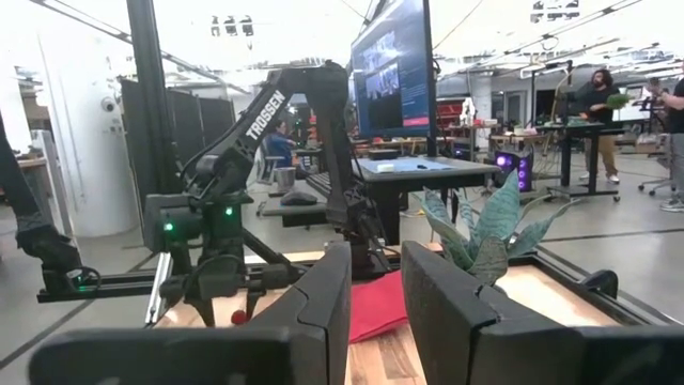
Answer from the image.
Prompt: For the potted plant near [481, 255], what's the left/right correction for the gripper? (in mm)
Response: 158 right

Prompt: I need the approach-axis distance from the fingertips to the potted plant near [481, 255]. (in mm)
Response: 274

